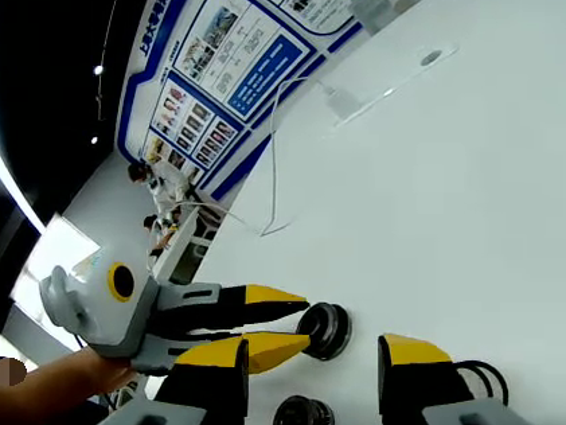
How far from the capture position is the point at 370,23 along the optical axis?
2.660 ft

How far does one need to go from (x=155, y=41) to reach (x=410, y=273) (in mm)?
3145

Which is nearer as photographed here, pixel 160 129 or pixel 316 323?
pixel 316 323

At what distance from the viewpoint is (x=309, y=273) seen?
28.1 centimetres

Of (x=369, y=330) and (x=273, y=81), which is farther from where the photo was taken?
(x=273, y=81)

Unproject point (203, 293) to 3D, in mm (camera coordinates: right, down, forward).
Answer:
(-65, 65, 216)

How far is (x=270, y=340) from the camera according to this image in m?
0.173

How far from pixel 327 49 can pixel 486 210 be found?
2.258 m

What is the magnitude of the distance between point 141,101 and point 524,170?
3.805 meters

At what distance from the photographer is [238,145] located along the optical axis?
320.0cm

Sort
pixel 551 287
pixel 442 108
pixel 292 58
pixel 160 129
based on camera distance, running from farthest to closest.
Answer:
pixel 160 129 > pixel 292 58 > pixel 442 108 > pixel 551 287

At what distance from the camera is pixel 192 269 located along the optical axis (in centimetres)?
227.3

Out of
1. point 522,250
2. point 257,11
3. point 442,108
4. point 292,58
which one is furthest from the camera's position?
point 292,58

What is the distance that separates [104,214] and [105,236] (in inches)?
13.21

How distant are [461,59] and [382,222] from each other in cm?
24.5

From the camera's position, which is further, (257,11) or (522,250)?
(257,11)

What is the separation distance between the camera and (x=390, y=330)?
0.159 metres

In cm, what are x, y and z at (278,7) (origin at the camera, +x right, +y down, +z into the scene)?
(-7.6, -158.6, 179.0)

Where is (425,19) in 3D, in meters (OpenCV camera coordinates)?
(0.322, -0.456, 0.490)

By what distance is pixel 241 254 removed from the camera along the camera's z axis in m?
0.505

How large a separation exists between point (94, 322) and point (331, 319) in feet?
0.535

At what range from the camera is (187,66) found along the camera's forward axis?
2.507 metres

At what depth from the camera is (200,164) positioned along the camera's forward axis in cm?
370.1
